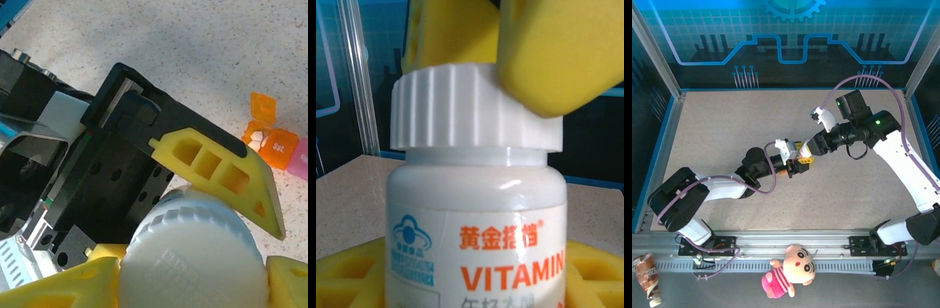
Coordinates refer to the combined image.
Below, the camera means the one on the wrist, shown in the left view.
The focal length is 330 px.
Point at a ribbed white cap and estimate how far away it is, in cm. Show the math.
Position in the image: (195, 269)
Edges: (121, 268), (264, 268)
Apparent span = 264 - 121 = 143 px
Physical span: about 3.7 cm
Distance = focal length * physical span / apparent span = 330 * 3.7 / 143 = 8.5 cm
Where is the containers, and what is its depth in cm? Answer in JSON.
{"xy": [300, 156], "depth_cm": 33.5}
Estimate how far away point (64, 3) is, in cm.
56.3
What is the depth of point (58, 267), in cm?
14.6
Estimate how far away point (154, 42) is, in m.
0.469
